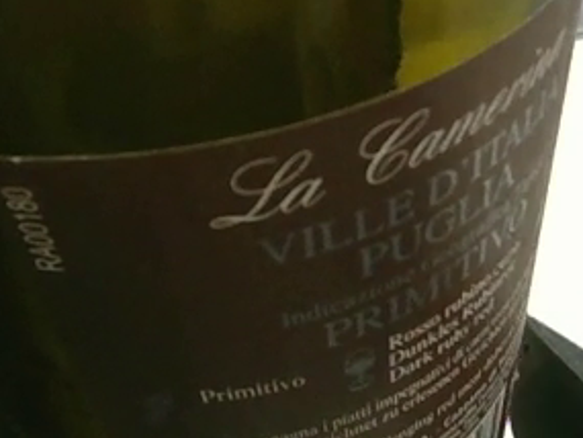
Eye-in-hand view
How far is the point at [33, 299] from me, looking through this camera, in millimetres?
68 millimetres.
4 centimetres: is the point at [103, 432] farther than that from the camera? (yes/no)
Yes.
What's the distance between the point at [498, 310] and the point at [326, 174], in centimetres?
4 centimetres.
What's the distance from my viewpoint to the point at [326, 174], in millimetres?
60 millimetres.
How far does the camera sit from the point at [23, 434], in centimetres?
9 centimetres.
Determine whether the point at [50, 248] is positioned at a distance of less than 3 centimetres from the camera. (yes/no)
No.
